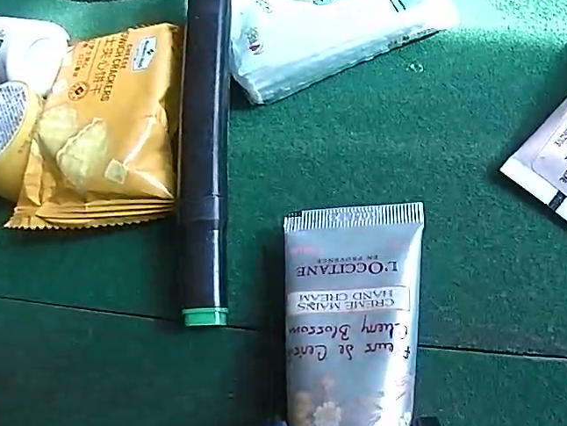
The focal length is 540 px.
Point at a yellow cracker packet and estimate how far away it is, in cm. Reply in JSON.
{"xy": [109, 127], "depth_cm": 14.4}
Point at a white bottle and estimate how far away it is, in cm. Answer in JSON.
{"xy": [8, 46], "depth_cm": 15.7}
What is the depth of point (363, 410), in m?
0.110
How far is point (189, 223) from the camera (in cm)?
13.9
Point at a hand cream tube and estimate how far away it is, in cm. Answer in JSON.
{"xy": [352, 391], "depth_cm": 11.1}
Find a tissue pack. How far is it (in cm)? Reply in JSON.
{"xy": [346, 9], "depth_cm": 14.6}
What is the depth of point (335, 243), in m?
0.118
